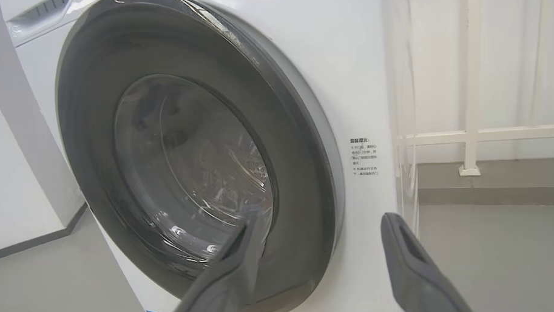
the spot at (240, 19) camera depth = 332 mm
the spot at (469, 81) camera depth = 889 mm
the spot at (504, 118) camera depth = 908 mm
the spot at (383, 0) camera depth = 269 mm
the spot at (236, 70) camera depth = 308 mm
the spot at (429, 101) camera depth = 985 mm
